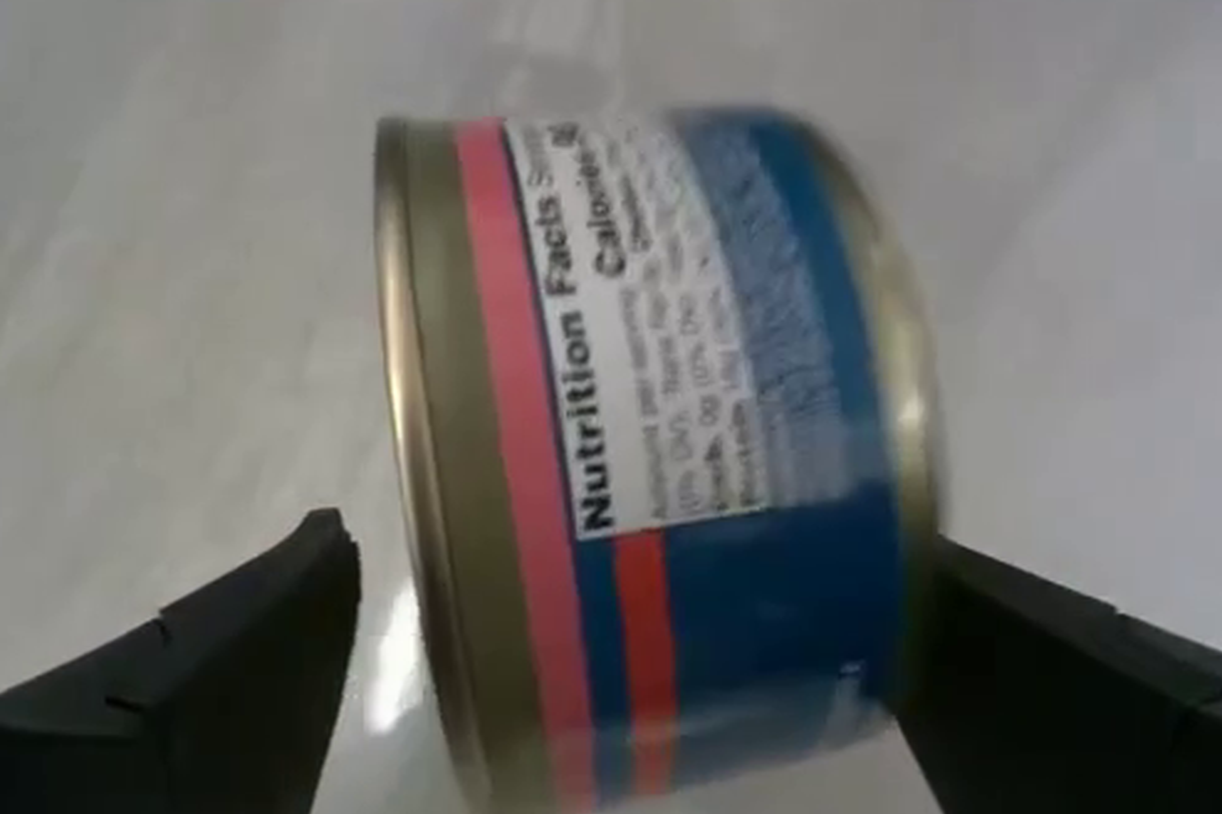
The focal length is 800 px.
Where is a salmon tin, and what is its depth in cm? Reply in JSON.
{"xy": [656, 345], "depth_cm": 7.2}
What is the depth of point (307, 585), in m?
0.085
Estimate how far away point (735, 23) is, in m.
0.184
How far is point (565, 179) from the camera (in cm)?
7.8
